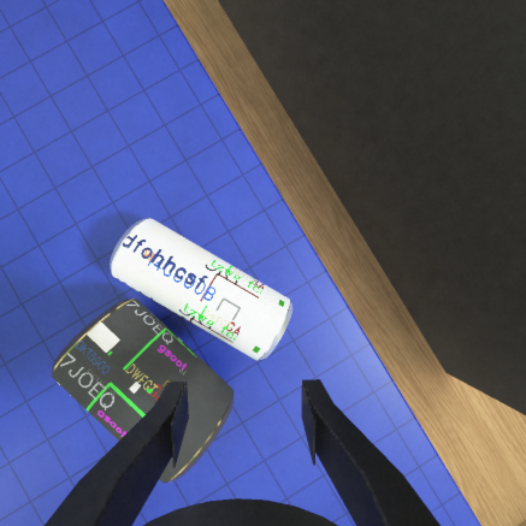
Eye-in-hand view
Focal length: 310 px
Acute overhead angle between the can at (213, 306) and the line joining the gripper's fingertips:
31 deg
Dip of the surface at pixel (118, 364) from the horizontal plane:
20 deg
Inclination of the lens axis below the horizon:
87 deg
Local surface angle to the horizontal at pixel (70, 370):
16 deg
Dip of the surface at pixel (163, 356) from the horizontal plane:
54 deg
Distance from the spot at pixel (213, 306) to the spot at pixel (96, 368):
8 centimetres
